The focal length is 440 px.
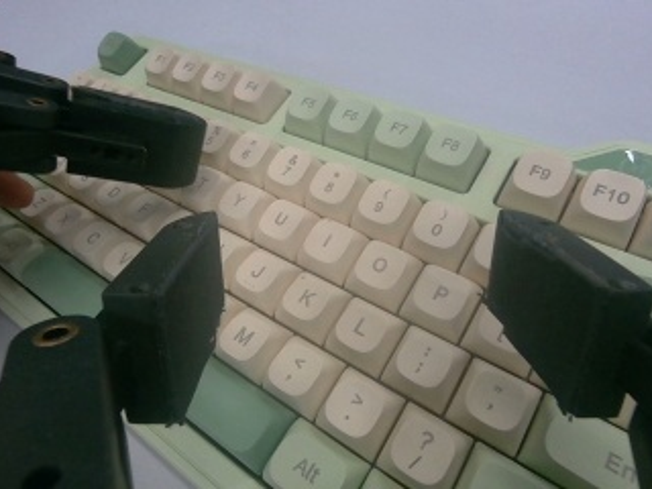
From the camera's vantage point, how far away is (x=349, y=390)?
0.11m

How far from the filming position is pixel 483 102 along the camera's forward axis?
0.665 feet

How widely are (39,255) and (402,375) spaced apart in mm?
139

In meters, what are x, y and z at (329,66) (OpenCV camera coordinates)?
(0.002, -0.097, 0.240)

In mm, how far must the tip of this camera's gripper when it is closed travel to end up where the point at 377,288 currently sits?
18

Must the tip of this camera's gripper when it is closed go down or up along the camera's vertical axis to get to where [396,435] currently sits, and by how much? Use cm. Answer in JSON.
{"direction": "down", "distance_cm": 4.0}

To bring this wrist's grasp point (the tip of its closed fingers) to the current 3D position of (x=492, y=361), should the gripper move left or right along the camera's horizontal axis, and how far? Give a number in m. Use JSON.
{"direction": "right", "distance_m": 0.034}

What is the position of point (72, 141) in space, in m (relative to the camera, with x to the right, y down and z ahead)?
(-0.075, -0.030, 0.130)

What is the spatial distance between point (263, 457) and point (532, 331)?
0.239ft

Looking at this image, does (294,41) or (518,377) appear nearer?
(518,377)

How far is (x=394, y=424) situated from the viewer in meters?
0.11

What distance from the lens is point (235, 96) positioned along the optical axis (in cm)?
17.9

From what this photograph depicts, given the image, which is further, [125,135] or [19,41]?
[19,41]

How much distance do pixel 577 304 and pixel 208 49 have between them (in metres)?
0.26

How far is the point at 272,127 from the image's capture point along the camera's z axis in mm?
177

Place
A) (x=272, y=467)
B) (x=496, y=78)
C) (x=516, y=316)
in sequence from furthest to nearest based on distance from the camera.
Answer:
1. (x=496, y=78)
2. (x=272, y=467)
3. (x=516, y=316)

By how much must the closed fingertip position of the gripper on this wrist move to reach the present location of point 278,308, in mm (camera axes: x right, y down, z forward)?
(-23, 13, 21)

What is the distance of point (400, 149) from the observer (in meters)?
0.15

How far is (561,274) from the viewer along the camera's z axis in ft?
0.24

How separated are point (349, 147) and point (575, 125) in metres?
0.10

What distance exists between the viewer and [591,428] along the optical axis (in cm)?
9.9

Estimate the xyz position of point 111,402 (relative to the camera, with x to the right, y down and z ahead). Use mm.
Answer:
(-25, 19, 52)

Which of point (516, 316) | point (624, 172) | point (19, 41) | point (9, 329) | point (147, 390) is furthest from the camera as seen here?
point (19, 41)

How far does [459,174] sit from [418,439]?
0.259ft

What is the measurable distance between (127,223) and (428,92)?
0.485 feet

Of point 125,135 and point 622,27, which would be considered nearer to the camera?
point 125,135

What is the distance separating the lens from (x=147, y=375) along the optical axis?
0.07m
